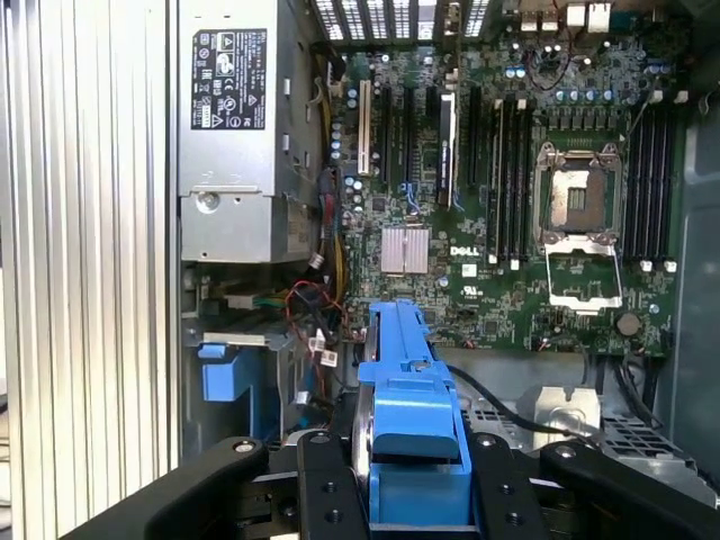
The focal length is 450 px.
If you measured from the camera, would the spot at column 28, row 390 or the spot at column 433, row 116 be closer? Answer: the spot at column 433, row 116
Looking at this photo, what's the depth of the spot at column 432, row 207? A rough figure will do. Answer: 17 in
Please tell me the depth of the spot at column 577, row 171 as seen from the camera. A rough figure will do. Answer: 16 in
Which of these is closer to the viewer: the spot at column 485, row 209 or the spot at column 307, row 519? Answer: the spot at column 307, row 519
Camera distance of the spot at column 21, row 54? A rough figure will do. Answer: 19 in
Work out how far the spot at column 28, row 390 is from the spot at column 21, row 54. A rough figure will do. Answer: 15 in
